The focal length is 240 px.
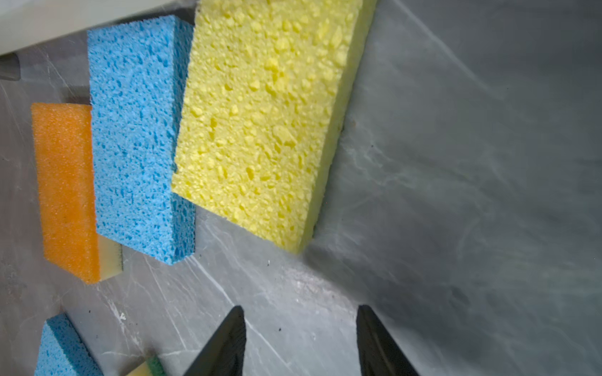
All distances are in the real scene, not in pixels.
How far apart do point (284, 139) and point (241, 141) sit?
22 millimetres

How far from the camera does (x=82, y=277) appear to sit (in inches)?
6.79

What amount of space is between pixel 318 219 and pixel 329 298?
3.5 cm

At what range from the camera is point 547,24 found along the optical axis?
0.071 metres

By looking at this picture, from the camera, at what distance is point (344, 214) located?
107 millimetres

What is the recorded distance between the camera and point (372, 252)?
0.103 metres

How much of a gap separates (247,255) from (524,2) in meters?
0.145

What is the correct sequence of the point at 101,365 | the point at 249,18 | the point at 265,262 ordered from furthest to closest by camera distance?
the point at 101,365 → the point at 265,262 → the point at 249,18

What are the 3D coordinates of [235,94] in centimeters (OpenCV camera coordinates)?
(-2.9, -3.9, 10.6)

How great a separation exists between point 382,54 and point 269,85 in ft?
0.150

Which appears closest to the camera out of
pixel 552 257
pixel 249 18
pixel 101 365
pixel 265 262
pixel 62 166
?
pixel 552 257

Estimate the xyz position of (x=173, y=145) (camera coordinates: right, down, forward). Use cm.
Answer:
(-6.7, -2.1, 12.5)

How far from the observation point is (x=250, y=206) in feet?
0.356

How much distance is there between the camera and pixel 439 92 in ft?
0.279

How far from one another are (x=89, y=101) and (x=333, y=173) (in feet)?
0.636

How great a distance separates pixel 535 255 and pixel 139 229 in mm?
185

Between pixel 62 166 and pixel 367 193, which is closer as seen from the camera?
pixel 367 193

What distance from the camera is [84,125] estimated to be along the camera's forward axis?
15.0 centimetres

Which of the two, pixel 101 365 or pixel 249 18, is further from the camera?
pixel 101 365

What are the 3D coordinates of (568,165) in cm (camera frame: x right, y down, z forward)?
(8.2, -0.7, 7.4)

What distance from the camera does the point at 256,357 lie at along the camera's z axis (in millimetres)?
138

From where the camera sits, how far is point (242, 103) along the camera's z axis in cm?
10.5

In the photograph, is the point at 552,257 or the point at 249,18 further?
the point at 249,18
